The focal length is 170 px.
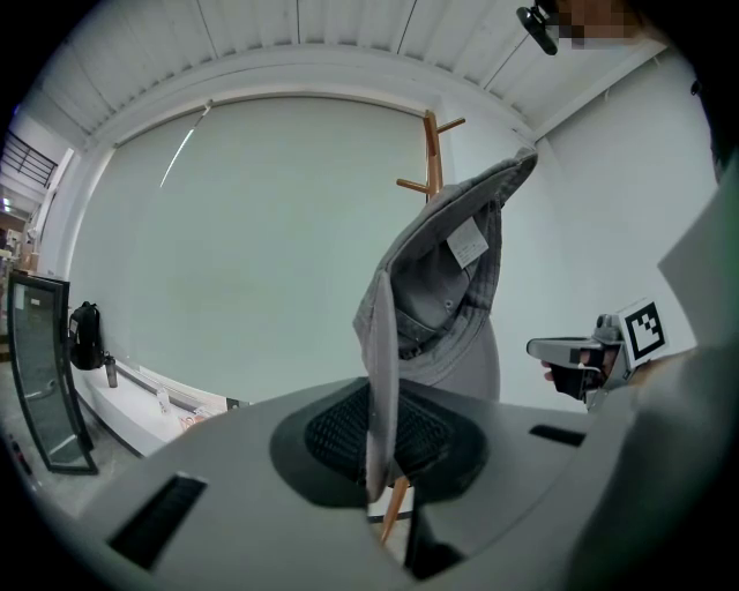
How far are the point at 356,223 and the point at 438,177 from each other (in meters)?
0.530

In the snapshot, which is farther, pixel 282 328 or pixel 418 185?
pixel 282 328

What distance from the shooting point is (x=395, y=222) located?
848mm

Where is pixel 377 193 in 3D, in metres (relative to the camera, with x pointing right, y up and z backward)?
(0.033, 0.535, -0.839)

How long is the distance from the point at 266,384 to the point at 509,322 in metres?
1.148

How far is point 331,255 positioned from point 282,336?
42.5cm

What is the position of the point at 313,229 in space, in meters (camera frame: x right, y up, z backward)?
(-0.267, 0.308, -0.763)

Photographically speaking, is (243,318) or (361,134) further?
(361,134)

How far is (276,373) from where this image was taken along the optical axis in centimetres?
68.4

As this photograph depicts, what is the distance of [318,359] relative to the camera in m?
0.728

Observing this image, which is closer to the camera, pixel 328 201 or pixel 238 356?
pixel 238 356

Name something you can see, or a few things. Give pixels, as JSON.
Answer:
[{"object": "brim", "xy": [381, 380]}, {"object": "white label", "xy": [467, 244]}]

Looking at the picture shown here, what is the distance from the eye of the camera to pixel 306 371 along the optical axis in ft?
2.338

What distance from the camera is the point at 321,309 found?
29.44 inches

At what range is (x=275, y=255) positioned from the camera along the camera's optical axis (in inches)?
28.36

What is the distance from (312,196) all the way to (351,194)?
0.197 meters

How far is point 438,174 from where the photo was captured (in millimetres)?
332

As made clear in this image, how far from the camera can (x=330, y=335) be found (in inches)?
29.43
